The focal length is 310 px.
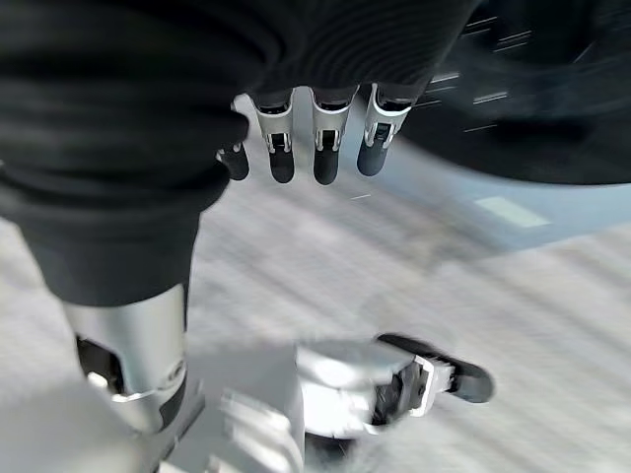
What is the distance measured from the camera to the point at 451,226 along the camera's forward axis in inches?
24.64

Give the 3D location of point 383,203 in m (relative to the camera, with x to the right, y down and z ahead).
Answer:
(0.174, -0.102, 0.648)

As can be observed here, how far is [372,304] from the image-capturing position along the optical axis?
0.608 m

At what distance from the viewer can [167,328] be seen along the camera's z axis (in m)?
0.072

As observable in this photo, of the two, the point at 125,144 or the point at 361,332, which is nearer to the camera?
the point at 125,144

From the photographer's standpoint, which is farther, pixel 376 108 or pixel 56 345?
pixel 56 345

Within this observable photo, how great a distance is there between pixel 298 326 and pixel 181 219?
56.1 cm

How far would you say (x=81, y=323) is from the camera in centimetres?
6.5

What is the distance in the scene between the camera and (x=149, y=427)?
3.34 inches

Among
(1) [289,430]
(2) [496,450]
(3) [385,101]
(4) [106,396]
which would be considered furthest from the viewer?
(2) [496,450]

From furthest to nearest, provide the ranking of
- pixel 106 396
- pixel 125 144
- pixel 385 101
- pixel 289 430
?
pixel 289 430 > pixel 385 101 > pixel 106 396 > pixel 125 144

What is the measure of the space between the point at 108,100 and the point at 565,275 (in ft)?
2.638

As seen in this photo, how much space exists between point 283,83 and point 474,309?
648 millimetres

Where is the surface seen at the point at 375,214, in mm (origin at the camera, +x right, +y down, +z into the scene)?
(157, -78, 644)

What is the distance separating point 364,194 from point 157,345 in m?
0.622

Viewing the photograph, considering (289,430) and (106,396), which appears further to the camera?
(289,430)

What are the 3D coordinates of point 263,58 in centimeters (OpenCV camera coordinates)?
(-0.7, -3.8, 6.1)

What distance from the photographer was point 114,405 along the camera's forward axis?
0.073 metres

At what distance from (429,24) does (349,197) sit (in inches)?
23.27

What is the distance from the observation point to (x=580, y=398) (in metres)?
0.574

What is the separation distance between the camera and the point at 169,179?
57 mm

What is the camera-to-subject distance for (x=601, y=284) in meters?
0.616

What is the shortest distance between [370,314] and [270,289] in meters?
0.202
